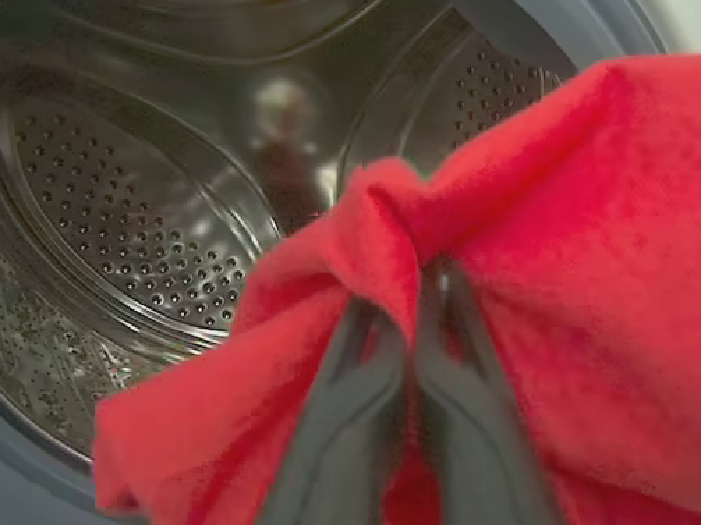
### Measure the straight-line distance from point (x=134, y=206) to point (x=55, y=515). (in centimeters)
Around 33.8 cm

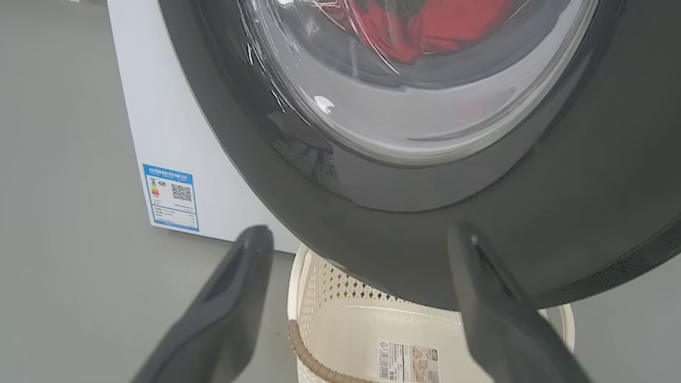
### Measure the straight-line distance from point (x=27, y=11) to point (x=122, y=13). (in centimeters)
Around 107.7 cm

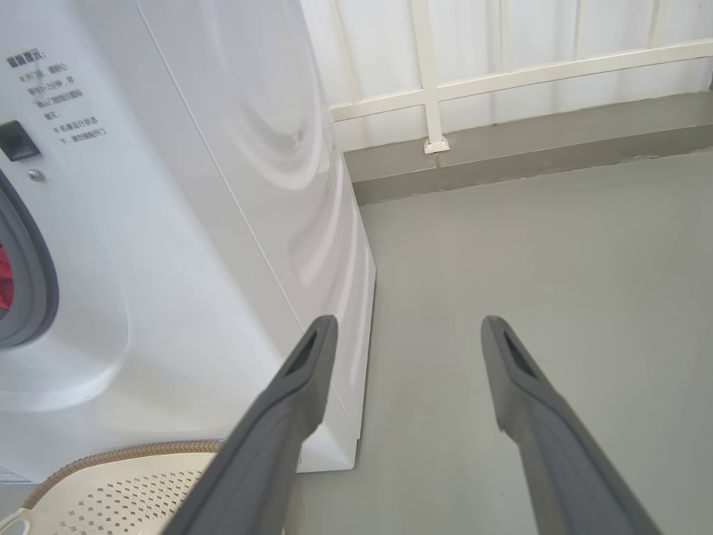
### Measure the straight-line distance from point (x=665, y=499) to point (x=122, y=293). (in centimeters)
Around 60.4 cm

